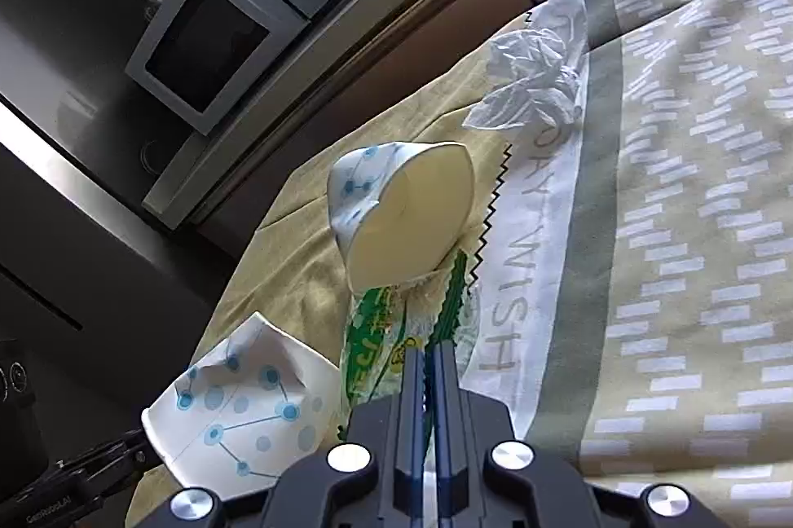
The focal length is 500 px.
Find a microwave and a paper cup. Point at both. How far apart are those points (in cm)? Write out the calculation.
Microwave: at (221, 25), depth ≈ 78.8 cm
Paper cup: at (398, 198), depth ≈ 23.2 cm
Gap in the image plane ≈ 50.5 cm
Depth gap = 78.8 - 23.2 = 55.6 cm
Straight-line distance = √(gap in the image plane² + depth gap²) = √(50.5² + 55.6²) = 75.1 cm
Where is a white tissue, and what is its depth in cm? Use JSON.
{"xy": [538, 58], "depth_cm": 24.8}
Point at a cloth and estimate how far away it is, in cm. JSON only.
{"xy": [782, 283], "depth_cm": 11.7}
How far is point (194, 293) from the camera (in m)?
0.881
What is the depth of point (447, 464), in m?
0.081
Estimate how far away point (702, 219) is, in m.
0.151
